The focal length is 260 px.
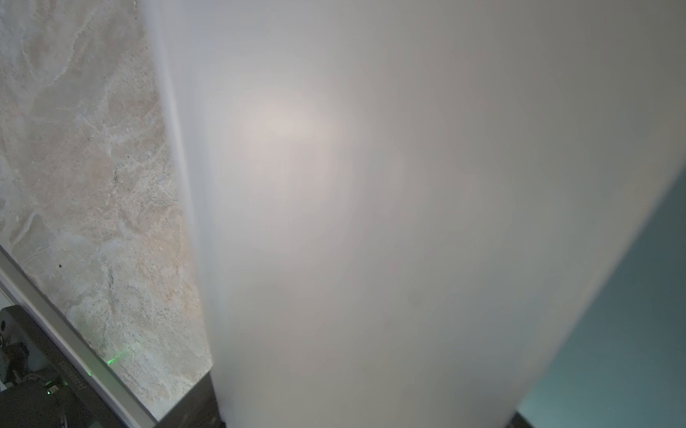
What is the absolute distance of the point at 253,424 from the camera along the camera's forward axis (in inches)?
2.54

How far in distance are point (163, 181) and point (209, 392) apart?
176 mm

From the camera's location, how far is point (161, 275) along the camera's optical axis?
0.653 feet

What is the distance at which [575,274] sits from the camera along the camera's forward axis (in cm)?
11.4

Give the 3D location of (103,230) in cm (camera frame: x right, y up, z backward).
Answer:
(-20.3, -1.3, -21.8)

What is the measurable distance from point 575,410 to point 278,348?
0.461 feet

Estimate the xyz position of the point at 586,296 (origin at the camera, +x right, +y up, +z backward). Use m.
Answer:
(0.105, -0.033, -0.112)

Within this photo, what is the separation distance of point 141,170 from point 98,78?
0.268 ft

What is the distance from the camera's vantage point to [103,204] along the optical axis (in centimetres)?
21.6

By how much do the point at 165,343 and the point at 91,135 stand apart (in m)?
0.171

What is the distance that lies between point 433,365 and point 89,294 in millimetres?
288

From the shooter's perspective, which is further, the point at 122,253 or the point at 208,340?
the point at 122,253

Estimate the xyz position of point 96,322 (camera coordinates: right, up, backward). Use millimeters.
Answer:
(-219, -90, -227)

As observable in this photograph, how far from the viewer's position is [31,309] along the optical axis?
0.247 metres

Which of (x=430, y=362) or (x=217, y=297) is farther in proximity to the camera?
(x=217, y=297)

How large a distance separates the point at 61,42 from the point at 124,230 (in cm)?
15.9

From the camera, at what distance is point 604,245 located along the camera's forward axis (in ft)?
0.366

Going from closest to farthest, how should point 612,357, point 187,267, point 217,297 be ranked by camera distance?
point 612,357 → point 217,297 → point 187,267

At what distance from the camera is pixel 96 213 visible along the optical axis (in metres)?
0.219

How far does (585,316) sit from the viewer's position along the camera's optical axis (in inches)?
4.37

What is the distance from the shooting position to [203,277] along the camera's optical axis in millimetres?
174

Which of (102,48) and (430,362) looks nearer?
(430,362)

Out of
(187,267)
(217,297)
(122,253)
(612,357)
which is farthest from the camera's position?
(122,253)
